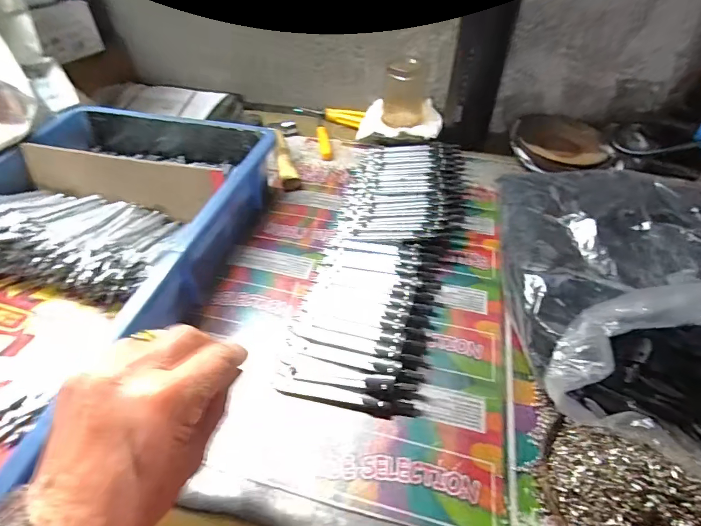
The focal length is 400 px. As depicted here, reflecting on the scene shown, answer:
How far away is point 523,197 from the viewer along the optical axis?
17.27 inches

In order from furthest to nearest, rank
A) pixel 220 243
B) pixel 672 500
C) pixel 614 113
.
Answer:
pixel 614 113 > pixel 220 243 > pixel 672 500

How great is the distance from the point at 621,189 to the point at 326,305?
31.7 cm

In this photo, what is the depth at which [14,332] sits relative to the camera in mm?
354

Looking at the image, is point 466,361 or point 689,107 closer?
point 466,361

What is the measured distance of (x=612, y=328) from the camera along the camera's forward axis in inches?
10.71

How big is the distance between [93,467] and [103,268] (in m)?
0.249

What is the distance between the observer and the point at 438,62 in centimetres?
56.6

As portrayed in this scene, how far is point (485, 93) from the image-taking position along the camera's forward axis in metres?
0.523

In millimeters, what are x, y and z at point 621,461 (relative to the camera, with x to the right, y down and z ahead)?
(178, 131, 268)

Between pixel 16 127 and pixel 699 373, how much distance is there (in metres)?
0.690

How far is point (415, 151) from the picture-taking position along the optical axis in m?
0.526

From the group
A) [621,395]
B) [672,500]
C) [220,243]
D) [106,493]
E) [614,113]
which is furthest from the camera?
[614,113]

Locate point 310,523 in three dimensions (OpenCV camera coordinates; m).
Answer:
(-0.027, 0.171, 0.261)

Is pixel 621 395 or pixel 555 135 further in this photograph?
pixel 555 135

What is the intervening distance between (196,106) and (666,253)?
0.619 m

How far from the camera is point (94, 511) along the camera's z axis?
0.515ft

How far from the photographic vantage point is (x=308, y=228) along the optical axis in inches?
18.13

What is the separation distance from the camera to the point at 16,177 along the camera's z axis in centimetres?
43.8

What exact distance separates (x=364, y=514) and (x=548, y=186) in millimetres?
355

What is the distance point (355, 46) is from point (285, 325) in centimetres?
44.0

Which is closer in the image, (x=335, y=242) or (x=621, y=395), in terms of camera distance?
(x=621, y=395)

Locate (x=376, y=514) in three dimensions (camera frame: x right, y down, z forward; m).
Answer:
(0.017, 0.166, 0.263)
